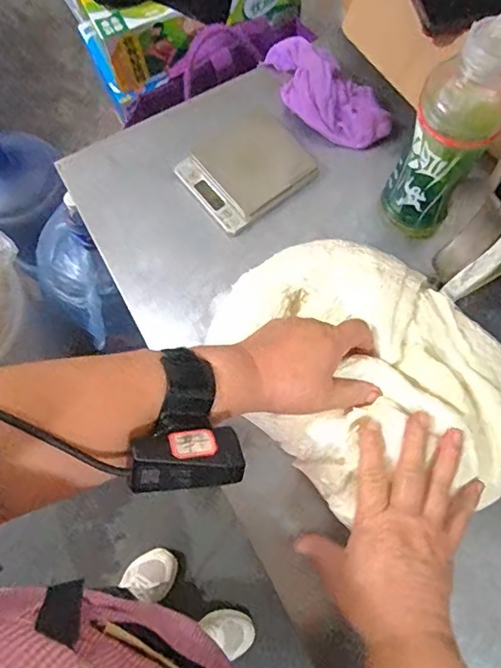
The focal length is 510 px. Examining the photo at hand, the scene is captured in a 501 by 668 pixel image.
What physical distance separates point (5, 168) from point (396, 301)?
0.974 metres

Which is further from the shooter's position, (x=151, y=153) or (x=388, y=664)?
(x=151, y=153)

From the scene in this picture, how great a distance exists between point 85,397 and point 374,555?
22.3 cm

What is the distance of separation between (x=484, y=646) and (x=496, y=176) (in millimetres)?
378

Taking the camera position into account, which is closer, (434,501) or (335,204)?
(434,501)

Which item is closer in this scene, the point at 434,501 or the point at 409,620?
the point at 409,620

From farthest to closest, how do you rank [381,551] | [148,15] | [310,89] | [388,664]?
[148,15] → [310,89] → [381,551] → [388,664]

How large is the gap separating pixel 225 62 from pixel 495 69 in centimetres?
57.3

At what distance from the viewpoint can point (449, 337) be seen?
0.444m

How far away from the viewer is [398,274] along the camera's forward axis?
18.26 inches

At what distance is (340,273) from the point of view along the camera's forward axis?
467 millimetres

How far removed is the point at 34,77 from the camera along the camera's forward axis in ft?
5.897

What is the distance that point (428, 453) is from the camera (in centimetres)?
39.1

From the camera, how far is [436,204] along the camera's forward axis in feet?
1.625

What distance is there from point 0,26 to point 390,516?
219.1cm

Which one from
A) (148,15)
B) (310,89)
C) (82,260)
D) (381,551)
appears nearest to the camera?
(381,551)

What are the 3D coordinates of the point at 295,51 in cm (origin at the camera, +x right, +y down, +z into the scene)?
(5.2, -32.8, 59.6)

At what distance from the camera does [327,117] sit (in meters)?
0.560

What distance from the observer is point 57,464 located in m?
0.303

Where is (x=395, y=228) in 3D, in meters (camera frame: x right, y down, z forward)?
(0.155, -0.112, 0.547)

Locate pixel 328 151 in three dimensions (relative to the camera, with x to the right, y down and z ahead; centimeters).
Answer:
(8.7, -20.5, 57.7)

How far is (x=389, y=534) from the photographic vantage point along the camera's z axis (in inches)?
14.18

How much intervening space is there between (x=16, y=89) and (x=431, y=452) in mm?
1939
